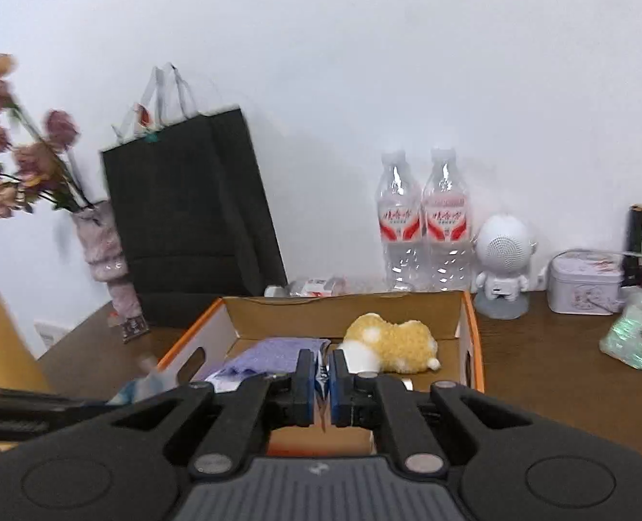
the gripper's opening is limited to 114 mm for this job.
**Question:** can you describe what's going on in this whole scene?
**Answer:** a dark gripper is reaching toward an open cardboard box on a brown wooden surface, with a yellow and white plush toy and a purplish-grey cloth inside the box. behind it, against a white wall, are a black paper bag, two clear plastic bottles, a white astronaut-like figure and a small white container. a vase of dried-looking flowers stands on the left.

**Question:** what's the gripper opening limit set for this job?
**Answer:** 114 mm

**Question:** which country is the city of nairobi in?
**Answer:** kenya

**Question:** Work out how far the greenish packet at (628, 336) is from the camera's viewpoint. Answer in centimetres. Just the number.
**Answer:** 28.6

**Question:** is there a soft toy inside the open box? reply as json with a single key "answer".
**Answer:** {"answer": "yes"}

**Question:** What's the depth to the white robot speaker at (502, 258)? Answer in centimetres. Just the number.
**Answer:** 40.6

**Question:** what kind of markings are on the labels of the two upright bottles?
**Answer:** the labels are white and red with red writing on them.

